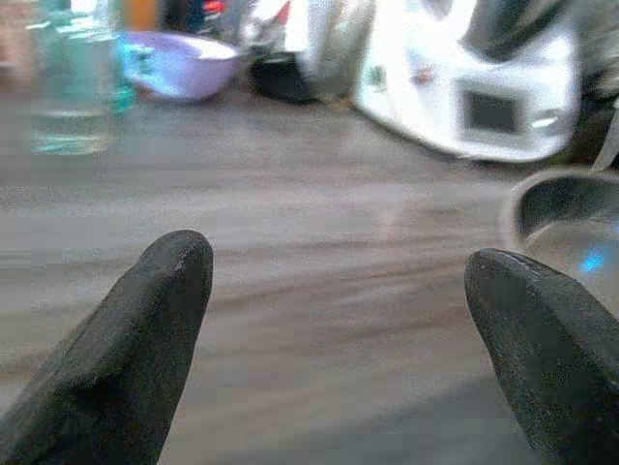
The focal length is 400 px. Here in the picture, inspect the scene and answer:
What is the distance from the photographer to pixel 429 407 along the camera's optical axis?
0.17 metres

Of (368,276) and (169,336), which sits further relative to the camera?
(368,276)

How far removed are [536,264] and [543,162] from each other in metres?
0.54

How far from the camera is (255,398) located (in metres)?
0.16

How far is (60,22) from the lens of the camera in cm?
28.5

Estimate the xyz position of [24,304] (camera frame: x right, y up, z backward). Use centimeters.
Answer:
(-13.1, -3.4, -17.8)

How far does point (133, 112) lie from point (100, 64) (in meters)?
0.10

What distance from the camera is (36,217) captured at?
234 mm

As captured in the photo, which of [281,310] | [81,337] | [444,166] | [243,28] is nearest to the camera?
[81,337]

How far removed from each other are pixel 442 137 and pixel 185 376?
44.7cm

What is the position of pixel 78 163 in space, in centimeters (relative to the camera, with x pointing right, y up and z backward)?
(-17.9, 5.1, -30.0)

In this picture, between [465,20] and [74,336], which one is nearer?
[74,336]

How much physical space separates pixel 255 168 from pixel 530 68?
1.308ft

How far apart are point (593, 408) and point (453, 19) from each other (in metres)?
0.53

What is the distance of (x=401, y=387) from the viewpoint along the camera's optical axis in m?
0.18

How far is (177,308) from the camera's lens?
77mm

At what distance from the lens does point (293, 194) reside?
0.32 metres

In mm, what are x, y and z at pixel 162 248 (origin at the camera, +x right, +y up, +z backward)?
(-33, -4, -87)

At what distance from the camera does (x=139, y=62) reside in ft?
1.39

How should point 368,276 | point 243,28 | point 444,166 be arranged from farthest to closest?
1. point 243,28
2. point 444,166
3. point 368,276

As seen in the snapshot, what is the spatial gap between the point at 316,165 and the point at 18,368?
286 mm

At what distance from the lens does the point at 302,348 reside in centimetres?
18.6

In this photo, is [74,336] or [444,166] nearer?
[74,336]
